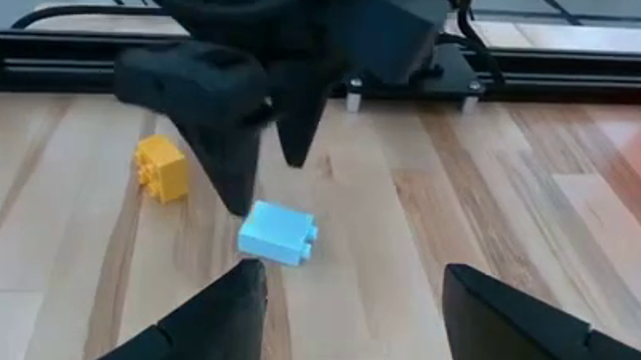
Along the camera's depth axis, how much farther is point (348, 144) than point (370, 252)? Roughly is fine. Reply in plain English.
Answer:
Just about 3 inches.
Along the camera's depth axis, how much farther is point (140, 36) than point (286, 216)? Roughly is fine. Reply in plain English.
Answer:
Just about 6 inches.
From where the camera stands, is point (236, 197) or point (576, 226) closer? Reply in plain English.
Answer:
Point (236, 197) is the nearer one.
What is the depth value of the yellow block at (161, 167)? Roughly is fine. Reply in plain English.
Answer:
It's 13 inches away.
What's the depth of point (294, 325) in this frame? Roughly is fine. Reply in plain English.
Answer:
Around 11 inches.
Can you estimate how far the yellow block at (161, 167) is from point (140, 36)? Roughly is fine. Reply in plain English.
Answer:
About 8 inches, straight-line.
